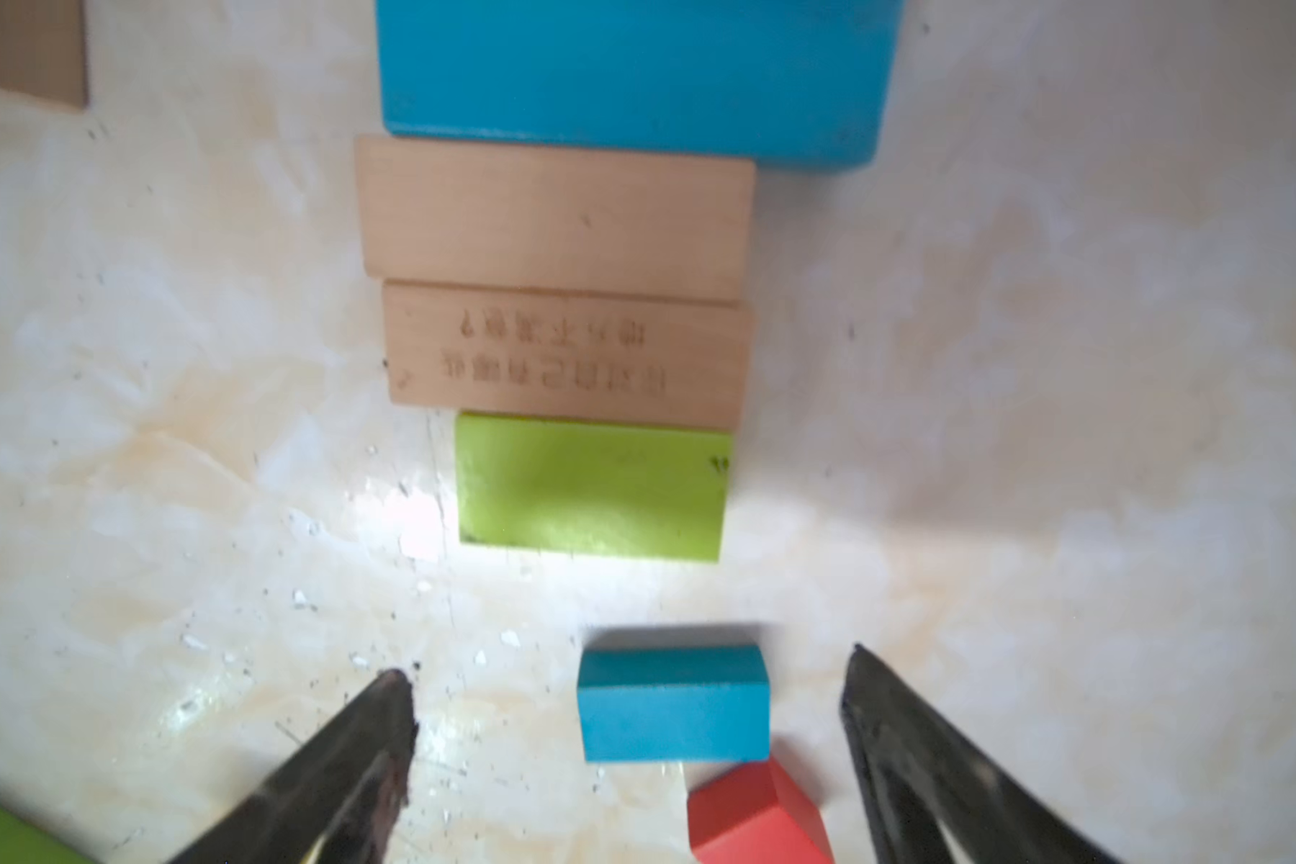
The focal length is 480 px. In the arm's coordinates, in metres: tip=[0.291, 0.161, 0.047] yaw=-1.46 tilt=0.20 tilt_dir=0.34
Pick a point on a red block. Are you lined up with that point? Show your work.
Red block: at (757, 819)
Going straight down, the gripper lands at: (641, 581)
Gap right in the picture: about 0.034 m
Gap up in the picture: about -0.063 m
Picture right, in the arm's axes = (cos(yaw), sin(yaw)) = (cos(-1.46), sin(-1.46)) = (0.111, -0.994)
Picture up, in the arm's axes = (-sin(yaw), cos(yaw)) = (0.994, 0.111)
Move = gap right * picture right + gap up * picture up = 0.034 * (0.111, -0.994) + (-0.063) * (0.994, 0.111) = (-0.059, -0.041) m
New position = tip + move = (0.291, 0.161) + (-0.059, -0.041) = (0.232, 0.120) m
Length of the move = sqrt((-0.059)^2 + (-0.041)^2) = 0.072 m
Lined up (within 0.02 m)? 0.072 >= 0.02, so no
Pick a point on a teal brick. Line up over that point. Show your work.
Teal brick: at (672, 703)
Going straight down, the gripper lands at: (641, 581)
Gap right in the picture: about 0.009 m
Gap up in the picture: about -0.026 m
Picture right, in the arm's axes = (cos(yaw), sin(yaw)) = (cos(-1.46), sin(-1.46)) = (0.111, -0.994)
Picture up, in the arm's axes = (-sin(yaw), cos(yaw)) = (0.994, 0.111)
Move = gap right * picture right + gap up * picture up = 0.009 * (0.111, -0.994) + (-0.026) * (0.994, 0.111) = (-0.025, -0.012) m
New position = tip + move = (0.291, 0.161) + (-0.025, -0.012) = (0.266, 0.149) m
Length of the move = sqrt((-0.025)^2 + (-0.012)^2) = 0.028 m
Lined up already (within 0.02 m)? 0.028 >= 0.02, so no
